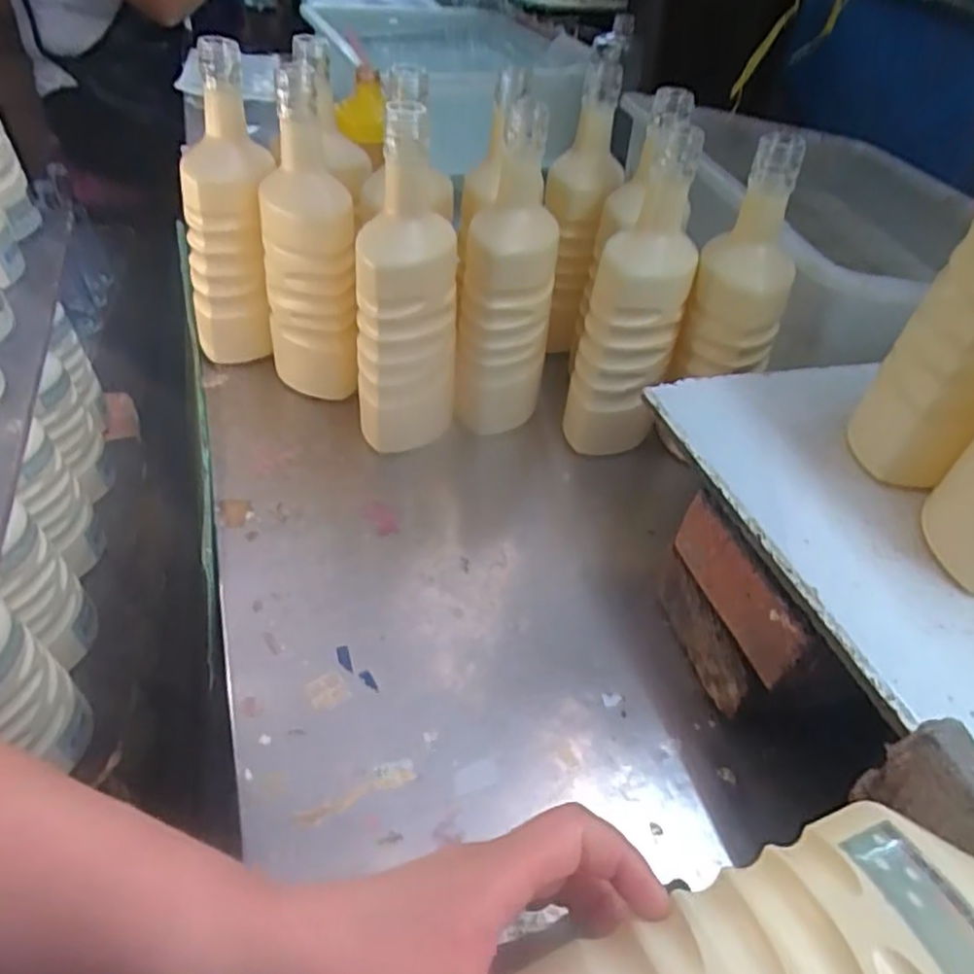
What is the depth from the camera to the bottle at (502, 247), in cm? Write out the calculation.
Opposite edges: (530, 98), (487, 436)
Real span across the line of sight ≈ 27.4 cm
Apparent span = √((530 − 487)² + (436 − 98)²) = 341 px
Focal length ≈ 690 px
Distance = focal length × real span ÷ apparent span = 690 × 27.4 ÷ 341 = 55.4 cm
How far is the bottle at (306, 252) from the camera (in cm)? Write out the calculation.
Opposite edges: (302, 62), (311, 398)
Real span across the line of sight ≈ 26.7 cm
Apparent span = √((311 − 302)² + (398 − 62)²) = 336 px
Distance = focal length × real span ÷ apparent span = 690 × 26.7 ÷ 336 = 54.8 cm
